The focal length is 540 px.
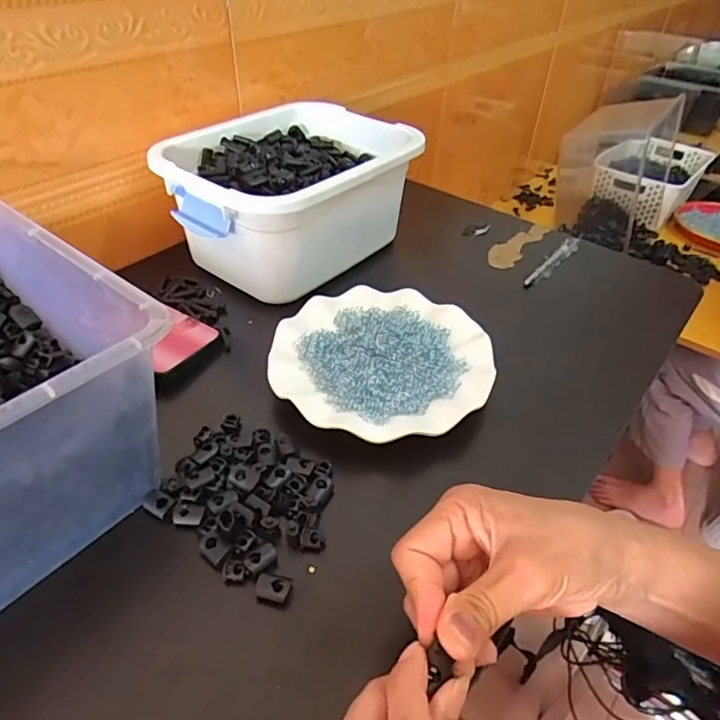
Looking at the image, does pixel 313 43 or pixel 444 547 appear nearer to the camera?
pixel 444 547

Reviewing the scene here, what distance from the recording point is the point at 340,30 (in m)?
0.645

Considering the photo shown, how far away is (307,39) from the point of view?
621mm

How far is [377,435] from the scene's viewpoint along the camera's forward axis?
392 millimetres

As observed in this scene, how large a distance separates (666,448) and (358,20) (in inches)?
37.71

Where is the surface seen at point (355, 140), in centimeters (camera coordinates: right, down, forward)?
(-0.5, -25.4, 62.0)

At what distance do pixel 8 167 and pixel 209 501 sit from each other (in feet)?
1.096

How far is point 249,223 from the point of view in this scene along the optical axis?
0.470m

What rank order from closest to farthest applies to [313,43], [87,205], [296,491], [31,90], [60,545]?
[60,545] < [296,491] < [31,90] < [87,205] < [313,43]

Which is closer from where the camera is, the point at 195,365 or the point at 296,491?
the point at 296,491

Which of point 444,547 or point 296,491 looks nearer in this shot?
point 444,547

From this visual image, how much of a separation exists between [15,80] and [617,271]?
23.94 inches

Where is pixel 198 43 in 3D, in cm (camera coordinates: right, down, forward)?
(-16.1, -31.5, 53.4)

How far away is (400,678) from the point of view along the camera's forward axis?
0.213m

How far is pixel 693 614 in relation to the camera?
11.28 inches

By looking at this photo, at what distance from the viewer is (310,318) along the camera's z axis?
489 millimetres

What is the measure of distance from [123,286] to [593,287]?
1.599ft

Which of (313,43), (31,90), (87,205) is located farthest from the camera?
(313,43)

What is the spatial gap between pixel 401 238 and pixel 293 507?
1.240 feet

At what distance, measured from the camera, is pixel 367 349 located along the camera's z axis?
456mm

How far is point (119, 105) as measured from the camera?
505mm

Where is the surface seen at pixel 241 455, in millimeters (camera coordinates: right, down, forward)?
(-86, 69, 388)

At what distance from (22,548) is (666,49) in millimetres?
2506
